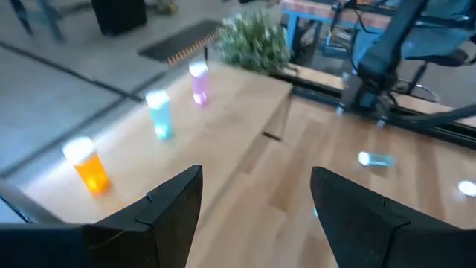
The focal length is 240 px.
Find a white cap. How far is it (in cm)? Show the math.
Pixel: (158, 97)
Endpoints: (147, 103), (166, 94)
Size in pixels = √((166 - 147)² + (103 - 94)²) = 21 px
Actual size ≈ 2.7 cm
Distance from the camera = focal length × actual size / size in pixels = 240 × 2.7 / 21 = 30.9 cm
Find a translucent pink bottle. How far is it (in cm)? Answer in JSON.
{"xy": [197, 67], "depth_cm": 37.5}
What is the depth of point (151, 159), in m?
0.31
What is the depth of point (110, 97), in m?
2.04
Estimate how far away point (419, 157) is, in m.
0.55
